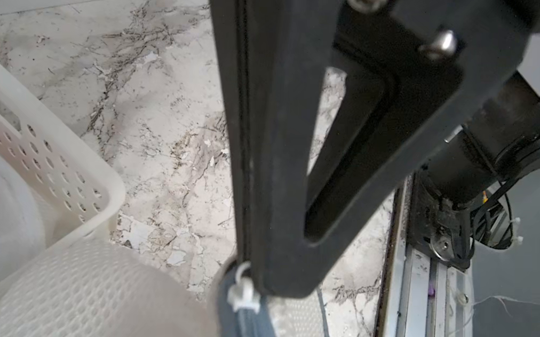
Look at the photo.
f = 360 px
[INFO] pixel (x=523, y=152) depth estimate: 0.333 m.
[INFO] deeper of pixel (x=505, y=257) and pixel (x=76, y=179): Pixel (x=505, y=257).
[INFO] pixel (x=367, y=177) distance to camera: 0.081 m.
[INFO] pixel (x=422, y=288) range from camera: 0.350 m.
